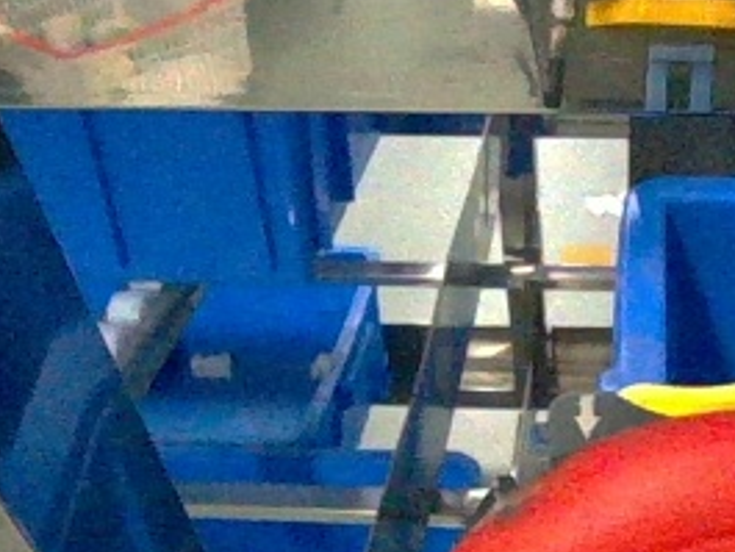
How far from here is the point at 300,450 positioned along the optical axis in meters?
0.961

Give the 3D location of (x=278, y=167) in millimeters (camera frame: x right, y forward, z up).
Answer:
(-51, 696, 65)

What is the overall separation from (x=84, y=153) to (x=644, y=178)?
0.381 metres

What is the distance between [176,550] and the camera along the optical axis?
0.238 m

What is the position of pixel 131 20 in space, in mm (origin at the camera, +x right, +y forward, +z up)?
(-23, 121, 26)

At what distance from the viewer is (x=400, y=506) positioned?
587 mm

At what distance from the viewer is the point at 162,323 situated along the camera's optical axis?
763 millimetres

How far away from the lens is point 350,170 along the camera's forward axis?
0.786 metres

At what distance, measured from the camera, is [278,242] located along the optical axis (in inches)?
28.70

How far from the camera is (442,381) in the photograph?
2.398 ft

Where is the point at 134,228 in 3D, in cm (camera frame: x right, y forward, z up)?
(-14.1, 74.1, 3.0)

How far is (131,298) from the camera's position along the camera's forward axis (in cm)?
76.2

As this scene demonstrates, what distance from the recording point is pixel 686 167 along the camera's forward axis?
0.442 metres
